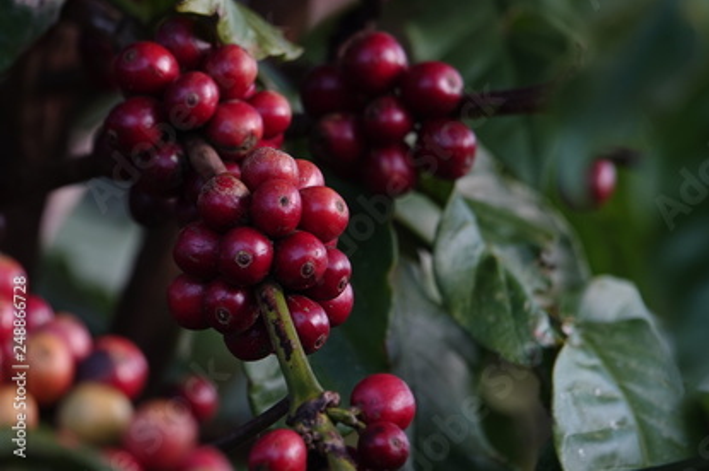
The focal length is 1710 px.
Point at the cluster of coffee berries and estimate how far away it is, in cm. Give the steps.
Position in the image: (262, 250)
Edge pixels: (228, 347), (301, 159)
Size in pixels = √((301 - 228)² + (347 - 159)²) = 202 px
Real size ≈ 4.0 cm
Distance from the camera = focal length × real size / size in pixels = 1710 × 4.0 / 202 = 33.9 cm
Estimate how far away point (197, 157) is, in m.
0.36
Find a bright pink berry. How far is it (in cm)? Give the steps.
Position in the image: (144, 69)
Edge pixels: (113, 70), (176, 65)
Size in pixels = √((176 - 113)² + (70 - 65)²) = 63 px
Real size ≈ 1.4 cm
Distance from the camera = focal length × real size / size in pixels = 1710 × 1.4 / 63 = 38.0 cm
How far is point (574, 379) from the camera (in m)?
0.40
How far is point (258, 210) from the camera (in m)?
0.34
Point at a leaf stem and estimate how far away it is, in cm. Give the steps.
Position in the image: (287, 347)
Edge pixels: (265, 282), (306, 400)
Size in pixels = √((306 - 265)² + (400 - 282)²) = 125 px
Real size ≈ 2.3 cm
Distance from the camera = focal length × real size / size in pixels = 1710 × 2.3 / 125 = 31.5 cm
